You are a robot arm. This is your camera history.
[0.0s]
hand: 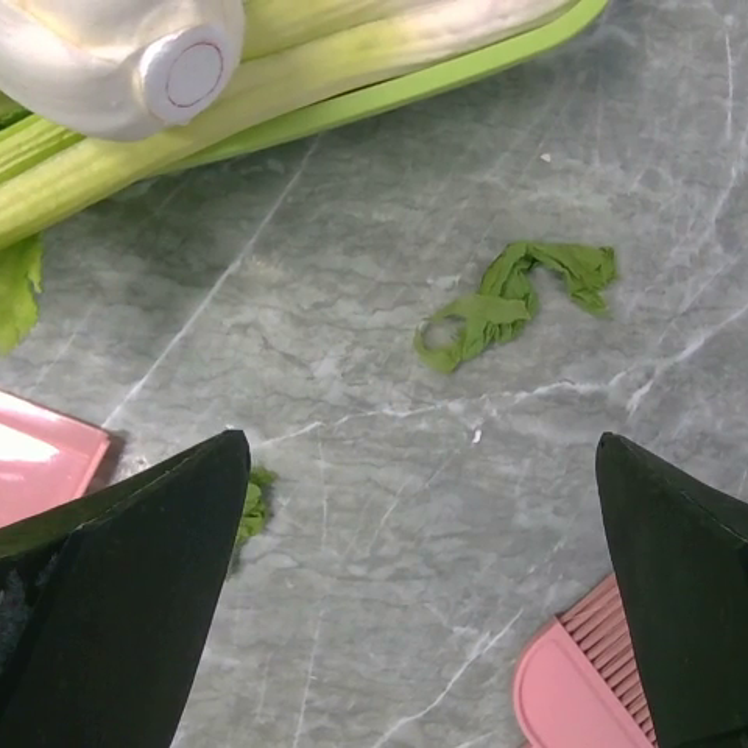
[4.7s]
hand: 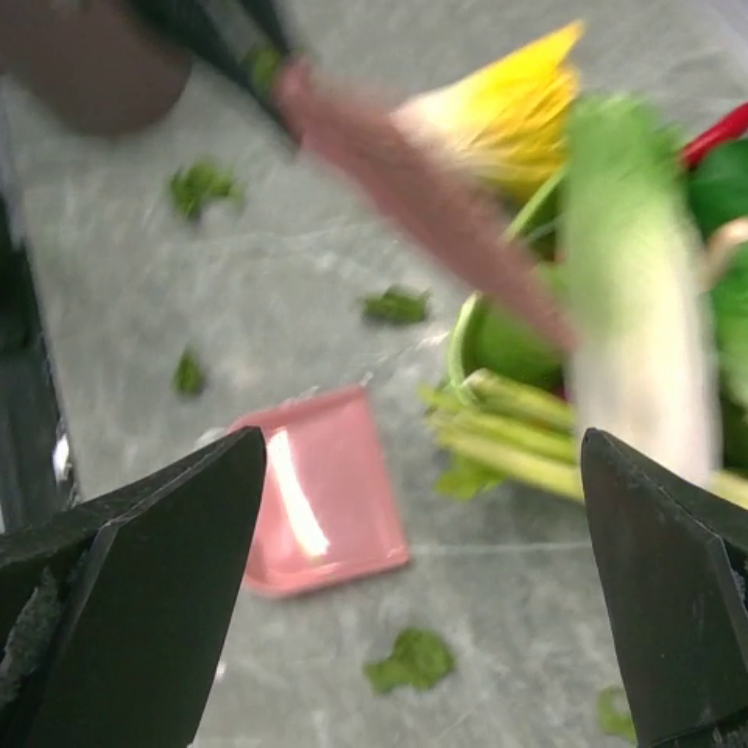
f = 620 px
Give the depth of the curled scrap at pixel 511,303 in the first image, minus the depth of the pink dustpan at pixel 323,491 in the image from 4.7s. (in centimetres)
-17.0
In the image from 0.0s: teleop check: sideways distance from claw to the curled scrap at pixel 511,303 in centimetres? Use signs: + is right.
4.0
